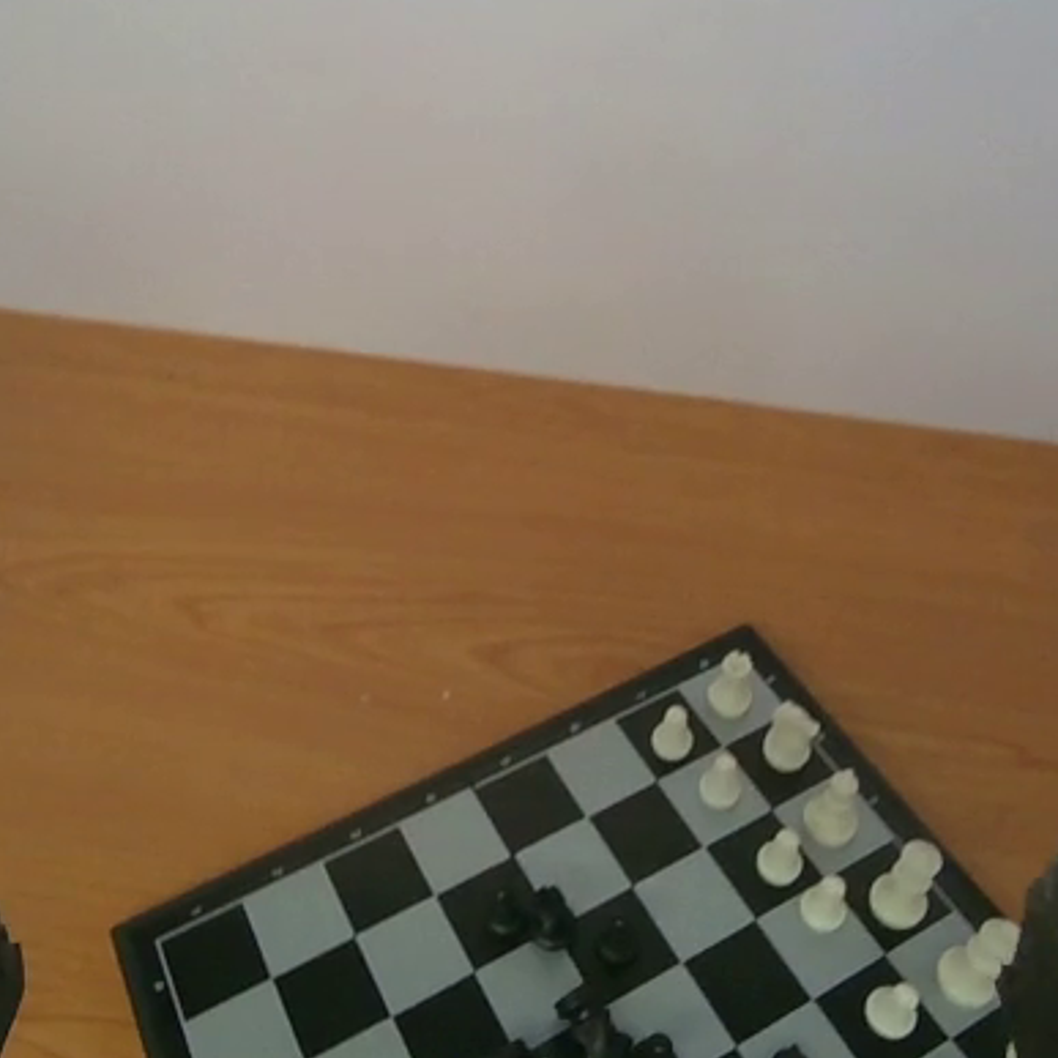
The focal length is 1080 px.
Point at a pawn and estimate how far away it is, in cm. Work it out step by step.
Position in the image: (829, 816)
Edges: (831, 777), (831, 846)
Apparent span = 846 - 777 = 69 px
Real span ~ 2.6 cm
Distance = focal length * real span / apparent span = 1080 * 2.6 / 69 = 40.7 cm
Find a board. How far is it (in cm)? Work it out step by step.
Position in the image: (323, 993)
Edges: (159, 904), (993, 904)
Apparent span = 993 - 159 = 834 px
Real span ~ 30.1 cm
Distance = focal length * real span / apparent span = 1080 * 30.1 / 834 = 39.0 cm
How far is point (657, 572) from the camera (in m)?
0.508
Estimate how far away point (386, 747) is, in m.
0.449
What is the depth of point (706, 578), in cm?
50.5
